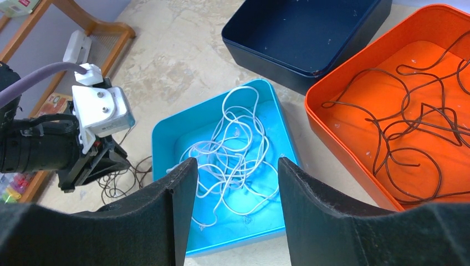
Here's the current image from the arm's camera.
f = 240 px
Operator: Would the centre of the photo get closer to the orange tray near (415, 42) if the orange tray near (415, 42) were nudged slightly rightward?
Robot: no
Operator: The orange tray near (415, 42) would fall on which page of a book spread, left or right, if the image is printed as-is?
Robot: right
